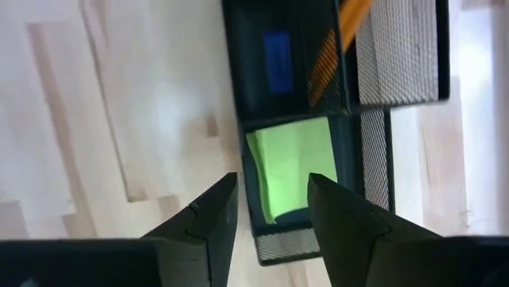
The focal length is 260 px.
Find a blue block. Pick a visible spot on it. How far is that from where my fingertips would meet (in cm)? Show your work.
Where the fingertips would meet: pixel (278, 185), depth ≈ 10.9 cm
Blue block: pixel (277, 61), depth ≈ 20.4 cm
Forward = object depth - fingertip depth = 20.4 - 10.9 = 9.5 cm
Right of the fingertips ≈ 0.9 cm
Down from the fingertips ≈ -8.1 cm
Distance = sqrt(forward^2 + right^2 + down^2) = sqrt(9.5^2 + 0.9^2 + (-8.1)^2) = 12.5 cm
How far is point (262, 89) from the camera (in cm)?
20.9
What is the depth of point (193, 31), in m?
0.208
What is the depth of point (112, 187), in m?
0.220
